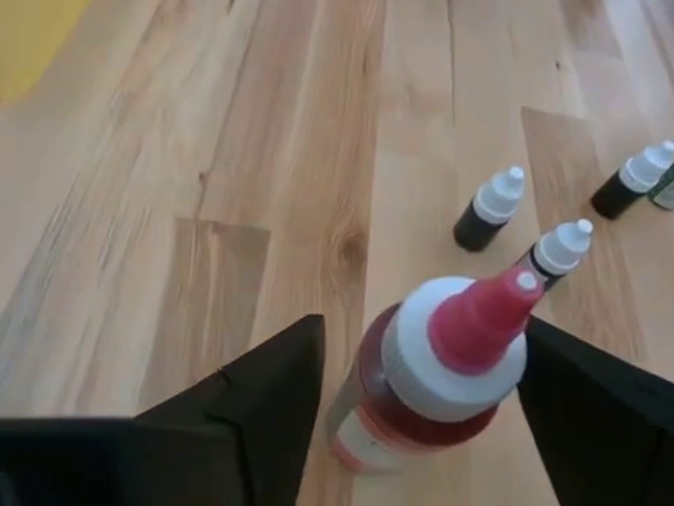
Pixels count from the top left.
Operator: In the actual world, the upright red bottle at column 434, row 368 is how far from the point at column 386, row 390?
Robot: 1.5 centimetres
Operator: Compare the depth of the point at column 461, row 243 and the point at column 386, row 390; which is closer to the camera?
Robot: the point at column 386, row 390
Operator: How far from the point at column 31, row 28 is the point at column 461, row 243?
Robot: 22.4 centimetres
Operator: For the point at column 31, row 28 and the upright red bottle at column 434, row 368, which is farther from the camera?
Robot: the point at column 31, row 28
